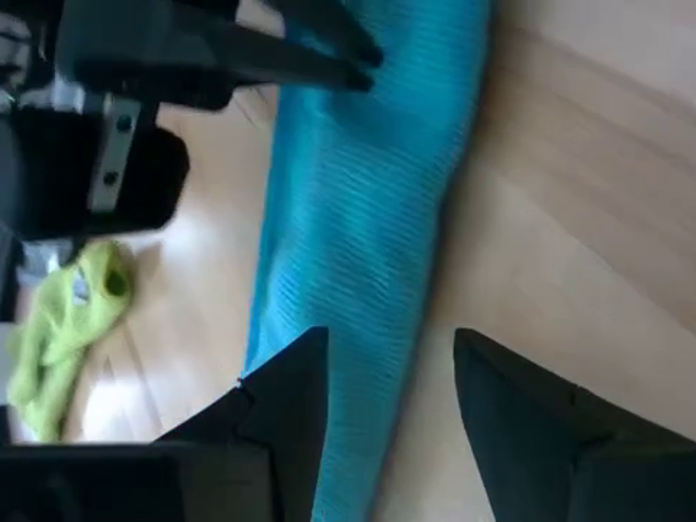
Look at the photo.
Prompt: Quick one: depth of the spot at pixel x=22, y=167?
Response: around 0.140 m

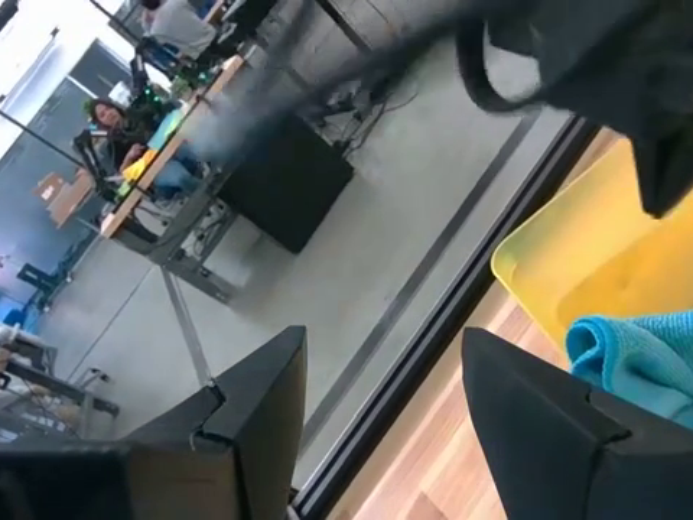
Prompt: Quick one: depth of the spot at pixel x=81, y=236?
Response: around 4.129 m

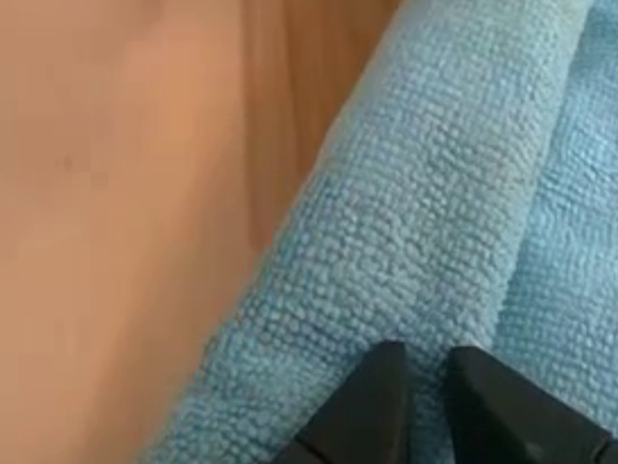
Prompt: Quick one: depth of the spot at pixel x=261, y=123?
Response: around 0.141 m

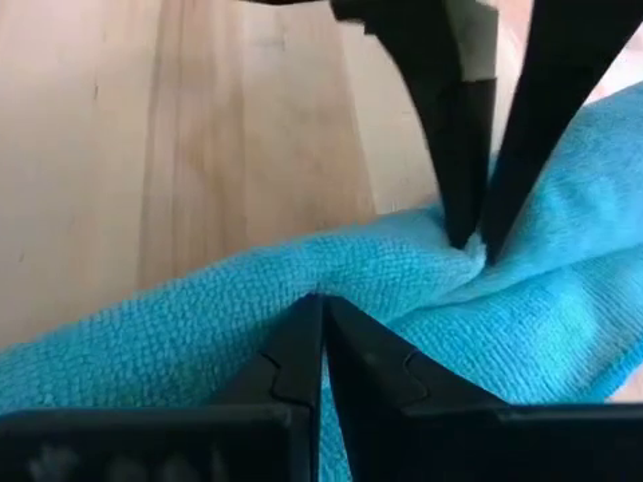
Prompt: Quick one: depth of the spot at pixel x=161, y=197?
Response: around 0.134 m

